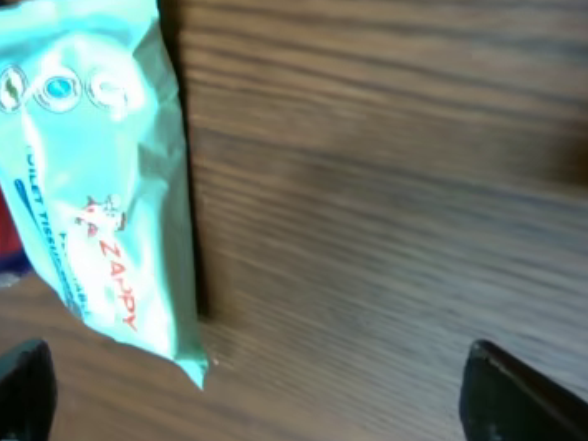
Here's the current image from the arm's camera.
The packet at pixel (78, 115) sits 15.4 cm from the camera.
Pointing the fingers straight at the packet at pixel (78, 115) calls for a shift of 5.1 cm to the left and 2.2 cm up.
